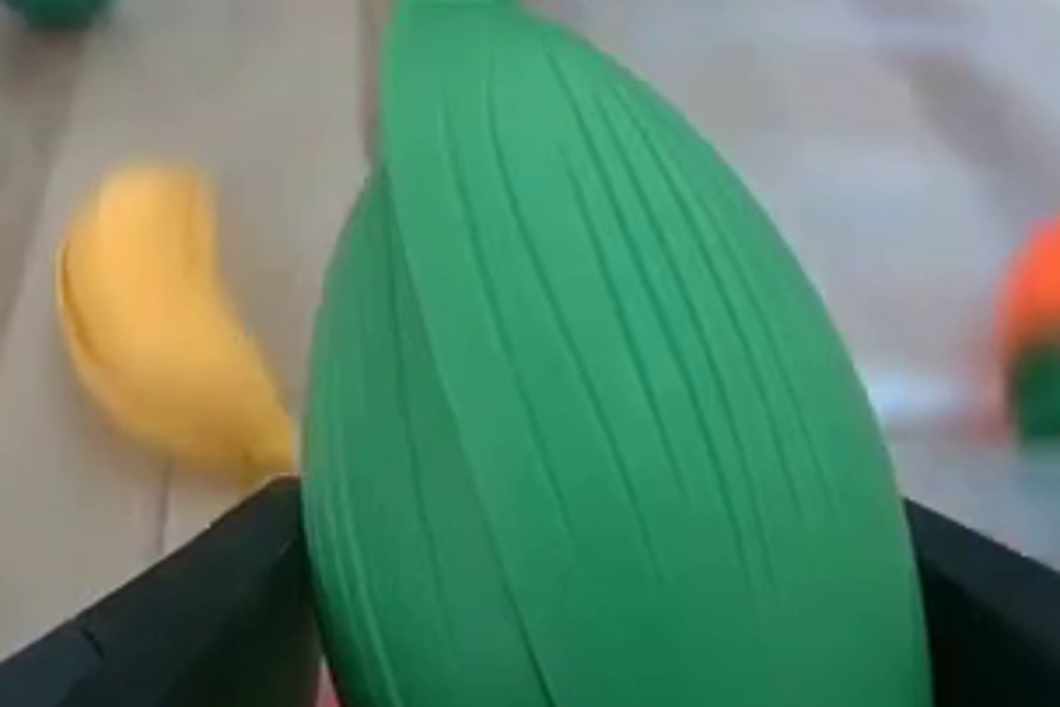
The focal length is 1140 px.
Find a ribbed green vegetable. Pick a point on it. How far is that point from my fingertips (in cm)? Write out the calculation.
Where the fingertips would meet: pixel (578, 522), depth ≈ 10.9 cm
Ribbed green vegetable: pixel (606, 477), depth ≈ 7.4 cm
Forward = object depth - fingertip depth = 7.4 - 10.9 = -3.5 cm
Right of the fingertips ≈ -0.2 cm
Down from the fingertips ≈ -0.9 cm
Straight-line distance = √(forward² + right² + down²) = √((-3.5)² + (-0.2)² + (-0.9)²) = 3.6 cm
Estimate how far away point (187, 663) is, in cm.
6.9
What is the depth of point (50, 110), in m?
0.338
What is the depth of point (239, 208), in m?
0.310
